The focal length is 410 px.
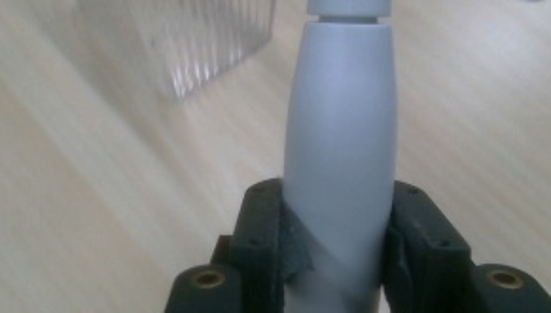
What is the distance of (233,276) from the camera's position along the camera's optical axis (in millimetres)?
69

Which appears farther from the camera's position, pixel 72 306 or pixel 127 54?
pixel 127 54

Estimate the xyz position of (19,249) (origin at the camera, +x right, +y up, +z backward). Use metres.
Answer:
(-0.126, -0.046, -0.205)

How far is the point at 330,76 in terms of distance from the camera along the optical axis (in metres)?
0.08

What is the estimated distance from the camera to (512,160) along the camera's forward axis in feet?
0.76

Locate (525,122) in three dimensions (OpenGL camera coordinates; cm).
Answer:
(15.2, 2.1, -24.5)

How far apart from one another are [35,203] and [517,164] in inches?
10.46

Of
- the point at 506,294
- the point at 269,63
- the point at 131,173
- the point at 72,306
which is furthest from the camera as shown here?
the point at 269,63

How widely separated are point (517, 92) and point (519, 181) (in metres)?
0.06

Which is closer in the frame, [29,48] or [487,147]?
[487,147]

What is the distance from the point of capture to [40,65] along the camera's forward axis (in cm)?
25.5

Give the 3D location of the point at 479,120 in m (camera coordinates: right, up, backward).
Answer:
(0.123, 0.022, -0.244)

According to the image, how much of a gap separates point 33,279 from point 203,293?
6.88 inches

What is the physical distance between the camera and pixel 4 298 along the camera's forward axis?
0.640ft

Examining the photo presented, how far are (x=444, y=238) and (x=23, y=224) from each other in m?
0.21

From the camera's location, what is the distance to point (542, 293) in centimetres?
6.2

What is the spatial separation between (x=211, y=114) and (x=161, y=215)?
64 millimetres

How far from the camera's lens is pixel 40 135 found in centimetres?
23.4

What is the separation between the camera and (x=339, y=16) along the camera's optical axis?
0.08 m

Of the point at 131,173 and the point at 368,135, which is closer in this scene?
the point at 368,135

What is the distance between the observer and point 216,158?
229 mm

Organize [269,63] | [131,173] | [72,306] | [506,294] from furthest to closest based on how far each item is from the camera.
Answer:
1. [269,63]
2. [131,173]
3. [72,306]
4. [506,294]

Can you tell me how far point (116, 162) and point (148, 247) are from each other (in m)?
0.05
